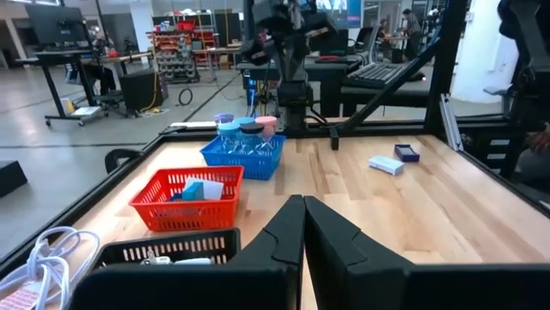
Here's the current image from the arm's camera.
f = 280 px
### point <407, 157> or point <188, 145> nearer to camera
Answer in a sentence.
Pretty sure it's point <407, 157>.

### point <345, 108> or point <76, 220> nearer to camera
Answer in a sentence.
Pretty sure it's point <76, 220>.

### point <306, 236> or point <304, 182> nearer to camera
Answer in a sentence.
Pretty sure it's point <306, 236>.

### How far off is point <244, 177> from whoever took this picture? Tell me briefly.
Approximately 54cm.

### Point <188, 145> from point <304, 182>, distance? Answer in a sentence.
I get 35cm.

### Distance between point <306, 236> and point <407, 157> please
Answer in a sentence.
It's about 55cm.

